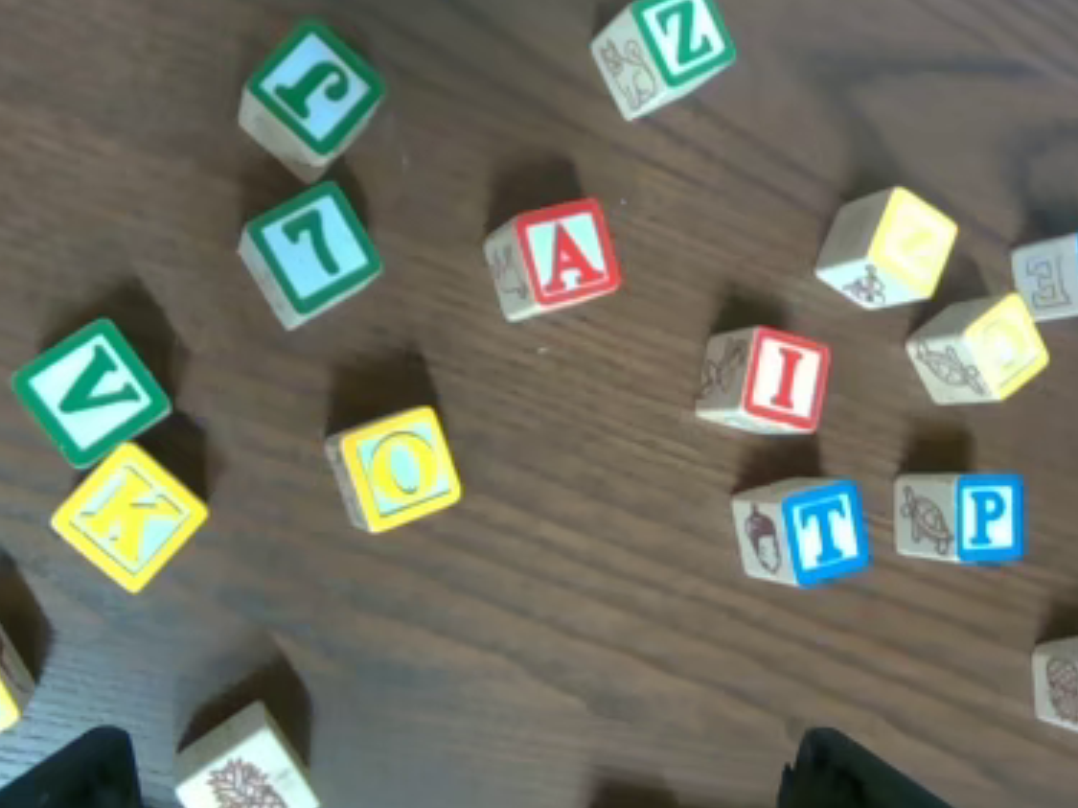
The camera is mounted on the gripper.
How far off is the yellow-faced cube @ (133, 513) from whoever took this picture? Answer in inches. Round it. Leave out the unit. 10
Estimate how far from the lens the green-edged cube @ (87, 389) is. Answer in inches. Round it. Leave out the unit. 10
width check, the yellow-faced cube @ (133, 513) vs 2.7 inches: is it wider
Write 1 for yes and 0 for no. 0
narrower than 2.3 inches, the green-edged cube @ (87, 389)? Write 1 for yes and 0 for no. 1
